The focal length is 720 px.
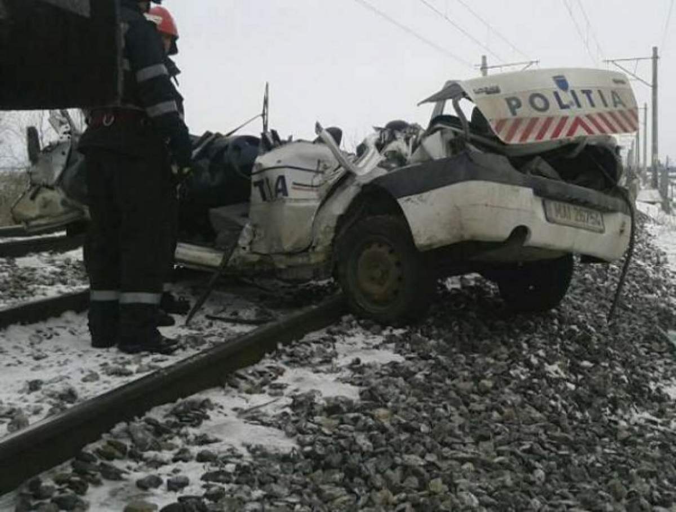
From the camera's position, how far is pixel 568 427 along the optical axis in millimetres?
3373

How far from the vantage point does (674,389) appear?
14.5ft

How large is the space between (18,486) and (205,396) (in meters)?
1.09

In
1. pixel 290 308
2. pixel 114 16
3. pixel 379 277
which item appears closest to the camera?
pixel 114 16

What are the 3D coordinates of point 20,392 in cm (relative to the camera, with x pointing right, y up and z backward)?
(-145, -62, -328)

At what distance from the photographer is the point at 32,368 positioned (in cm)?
371

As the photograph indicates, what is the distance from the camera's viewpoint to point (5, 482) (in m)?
2.31

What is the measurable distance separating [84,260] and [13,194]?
13.3 meters

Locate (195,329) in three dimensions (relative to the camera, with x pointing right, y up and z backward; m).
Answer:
(-0.94, -0.49, -4.76)

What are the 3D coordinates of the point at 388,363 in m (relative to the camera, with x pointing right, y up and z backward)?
(0.27, -0.58, -3.90)

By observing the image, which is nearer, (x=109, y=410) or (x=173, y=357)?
(x=109, y=410)

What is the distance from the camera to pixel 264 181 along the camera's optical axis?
17.1ft

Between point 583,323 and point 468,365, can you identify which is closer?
point 468,365

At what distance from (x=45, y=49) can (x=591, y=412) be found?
3138 millimetres

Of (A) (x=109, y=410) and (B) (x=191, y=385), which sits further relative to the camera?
(B) (x=191, y=385)

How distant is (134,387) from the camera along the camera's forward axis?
3.05 meters

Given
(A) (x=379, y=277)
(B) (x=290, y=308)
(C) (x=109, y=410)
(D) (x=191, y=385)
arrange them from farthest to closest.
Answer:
(B) (x=290, y=308) → (A) (x=379, y=277) → (D) (x=191, y=385) → (C) (x=109, y=410)

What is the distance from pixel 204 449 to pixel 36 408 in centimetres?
87

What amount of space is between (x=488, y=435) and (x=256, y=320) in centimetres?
223

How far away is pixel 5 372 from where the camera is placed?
3598mm

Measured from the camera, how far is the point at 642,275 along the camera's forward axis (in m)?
8.95

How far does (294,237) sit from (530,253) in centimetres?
163

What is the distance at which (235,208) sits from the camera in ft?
18.8
